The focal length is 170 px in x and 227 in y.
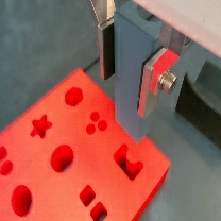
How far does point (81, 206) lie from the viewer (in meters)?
0.22

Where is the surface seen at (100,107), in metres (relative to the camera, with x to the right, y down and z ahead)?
(-0.018, -0.003, 0.297)

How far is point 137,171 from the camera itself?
0.26m

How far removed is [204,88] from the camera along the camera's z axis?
0.35m

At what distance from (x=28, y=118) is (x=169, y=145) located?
260 mm

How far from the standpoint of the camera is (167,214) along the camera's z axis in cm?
25.0

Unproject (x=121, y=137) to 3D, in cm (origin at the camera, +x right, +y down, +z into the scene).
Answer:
(1.8, 3.3, 26.5)

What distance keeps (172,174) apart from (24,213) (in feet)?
0.79

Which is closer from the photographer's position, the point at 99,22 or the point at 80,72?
the point at 99,22

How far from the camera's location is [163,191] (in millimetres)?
267

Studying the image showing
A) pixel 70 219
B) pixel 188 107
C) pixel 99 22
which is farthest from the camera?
pixel 188 107

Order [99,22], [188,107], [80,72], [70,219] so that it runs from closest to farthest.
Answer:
[99,22] → [70,219] → [188,107] → [80,72]

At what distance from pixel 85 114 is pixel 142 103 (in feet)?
0.58

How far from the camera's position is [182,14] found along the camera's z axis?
0.224ft

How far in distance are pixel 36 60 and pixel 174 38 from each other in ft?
1.11

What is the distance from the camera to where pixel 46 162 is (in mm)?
257

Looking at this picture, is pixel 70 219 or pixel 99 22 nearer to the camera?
pixel 99 22

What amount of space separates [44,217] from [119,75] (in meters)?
0.17

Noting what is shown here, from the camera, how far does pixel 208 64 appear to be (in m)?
0.35

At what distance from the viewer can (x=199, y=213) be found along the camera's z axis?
0.25 meters

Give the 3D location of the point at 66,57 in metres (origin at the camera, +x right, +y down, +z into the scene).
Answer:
(-0.102, -0.091, 0.393)

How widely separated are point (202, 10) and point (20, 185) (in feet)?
0.89
